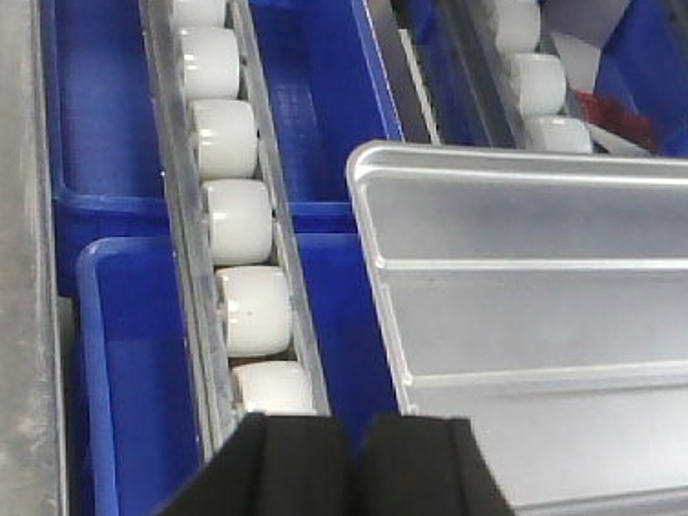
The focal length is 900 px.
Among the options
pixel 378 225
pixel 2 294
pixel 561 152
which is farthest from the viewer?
pixel 561 152

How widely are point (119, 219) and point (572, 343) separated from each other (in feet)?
1.708

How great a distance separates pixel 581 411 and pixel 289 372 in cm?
10.1

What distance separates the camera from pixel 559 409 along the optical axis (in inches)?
12.06

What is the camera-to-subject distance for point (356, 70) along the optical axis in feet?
2.848

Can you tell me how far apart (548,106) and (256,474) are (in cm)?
39.0

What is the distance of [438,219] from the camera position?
12.91 inches

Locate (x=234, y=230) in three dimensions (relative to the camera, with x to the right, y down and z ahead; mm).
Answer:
(-37, -9, 309)

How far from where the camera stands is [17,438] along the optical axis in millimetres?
231

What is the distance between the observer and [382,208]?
0.312 meters

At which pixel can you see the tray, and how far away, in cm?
(630, 325), 34.2 cm

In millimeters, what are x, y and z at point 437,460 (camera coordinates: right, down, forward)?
(11, 24, 105)

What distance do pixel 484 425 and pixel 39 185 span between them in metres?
0.156

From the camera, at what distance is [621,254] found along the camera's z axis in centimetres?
35.9

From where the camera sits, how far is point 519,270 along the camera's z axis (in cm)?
33.6

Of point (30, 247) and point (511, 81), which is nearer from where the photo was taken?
point (30, 247)

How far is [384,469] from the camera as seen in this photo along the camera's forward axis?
103 mm

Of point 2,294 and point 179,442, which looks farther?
point 179,442
